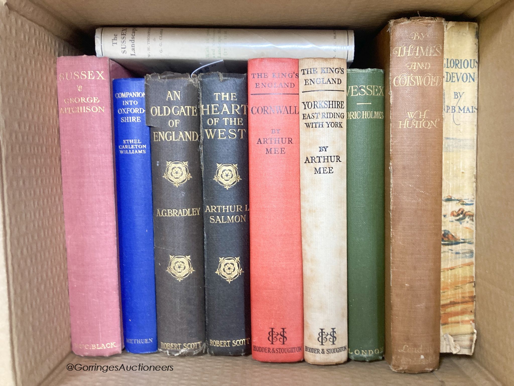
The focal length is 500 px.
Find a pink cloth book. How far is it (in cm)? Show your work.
Pixel: (90, 201)
Edges: (83, 57), (96, 354)
Apparent span = √((96 − 83)² + (354 − 57)²) = 297 px
True span ≈ 20.6 cm
Distance = focal length × true span / apparent span = 500 × 20.6 / 297 = 34.7 cm
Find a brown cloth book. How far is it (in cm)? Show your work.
Pixel: (411, 190)
Edges: (411, 17), (411, 370)
Apparent span = 370 − 17 = 353 px
True span ≈ 23.2 cm
Distance = focal length × true span / apparent span = 500 × 23.2 / 353 = 32.9 cm
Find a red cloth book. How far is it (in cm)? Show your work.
Pixel: (274, 210)
Edges: (272, 58), (276, 360)
Apparent span = √((276 − 272)² + (360 − 58)²) = 302 px
True span ≈ 20.5 cm
Distance = focal length × true span / apparent span = 500 × 20.5 / 302 = 33.9 cm
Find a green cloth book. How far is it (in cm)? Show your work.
Pixel: (365, 212)
Edges: (365, 70), (367, 358)
Apparent span = √((367 − 365)² + (358 − 70)²) = 288 px
True span ≈ 19.8 cm
Distance = focal length × true span / apparent span = 500 × 19.8 / 288 = 34.4 cm
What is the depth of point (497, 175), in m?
0.326
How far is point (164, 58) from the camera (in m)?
0.360
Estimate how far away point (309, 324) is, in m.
0.343
